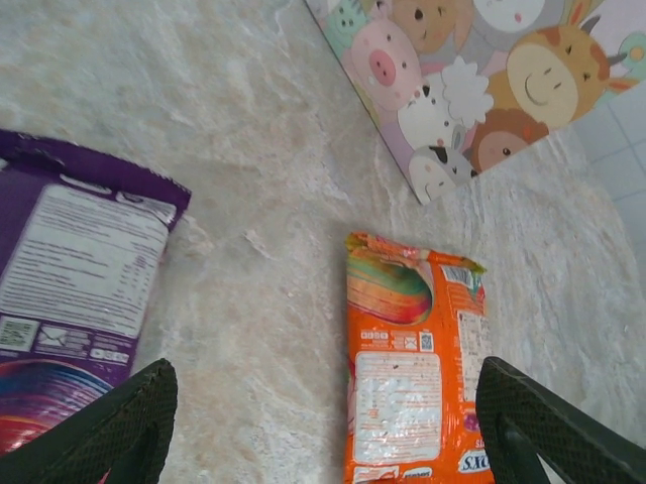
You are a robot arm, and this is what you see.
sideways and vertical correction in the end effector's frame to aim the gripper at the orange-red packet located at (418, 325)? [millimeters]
right 59 / down 88

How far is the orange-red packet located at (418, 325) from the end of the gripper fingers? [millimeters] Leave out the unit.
168

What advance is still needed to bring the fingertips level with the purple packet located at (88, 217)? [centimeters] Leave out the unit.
9.7

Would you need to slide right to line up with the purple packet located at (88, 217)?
Nope

